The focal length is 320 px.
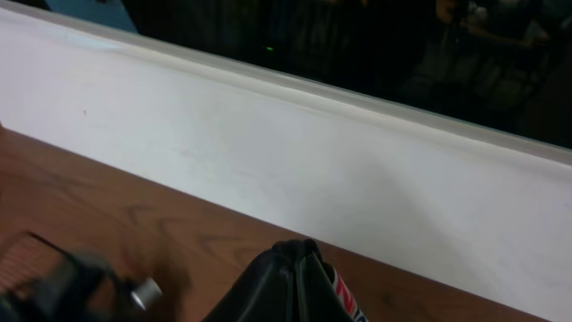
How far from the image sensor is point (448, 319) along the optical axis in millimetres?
662

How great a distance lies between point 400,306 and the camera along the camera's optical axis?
0.674 meters

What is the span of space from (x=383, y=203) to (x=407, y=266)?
0.197m

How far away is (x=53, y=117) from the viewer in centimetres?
83.6

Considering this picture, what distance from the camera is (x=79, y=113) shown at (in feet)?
2.581

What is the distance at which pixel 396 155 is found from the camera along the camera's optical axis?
555 millimetres

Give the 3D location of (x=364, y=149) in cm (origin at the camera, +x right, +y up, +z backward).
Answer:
(13.9, 2.0, -57.0)

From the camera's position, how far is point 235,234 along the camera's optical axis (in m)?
0.768

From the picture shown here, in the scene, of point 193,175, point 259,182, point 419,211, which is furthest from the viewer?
point 193,175

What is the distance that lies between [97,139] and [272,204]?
48.8 centimetres

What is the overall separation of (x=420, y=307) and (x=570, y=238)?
0.304m

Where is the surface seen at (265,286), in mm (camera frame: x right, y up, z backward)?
(-4, -27, -69)

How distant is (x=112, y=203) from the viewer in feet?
2.615

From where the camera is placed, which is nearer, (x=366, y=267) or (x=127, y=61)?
(x=127, y=61)

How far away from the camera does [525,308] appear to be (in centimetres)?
68.1

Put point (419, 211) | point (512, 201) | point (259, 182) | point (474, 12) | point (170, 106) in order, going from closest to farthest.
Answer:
point (474, 12), point (512, 201), point (419, 211), point (170, 106), point (259, 182)

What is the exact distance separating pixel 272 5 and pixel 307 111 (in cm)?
18.3

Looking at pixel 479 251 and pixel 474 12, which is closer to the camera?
pixel 474 12

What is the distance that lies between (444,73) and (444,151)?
0.413 ft

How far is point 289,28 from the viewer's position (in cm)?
53.6

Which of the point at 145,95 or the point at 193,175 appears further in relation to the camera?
the point at 193,175

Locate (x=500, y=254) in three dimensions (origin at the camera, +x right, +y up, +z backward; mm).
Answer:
(416, -181, -612)

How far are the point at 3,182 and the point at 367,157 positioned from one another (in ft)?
2.925
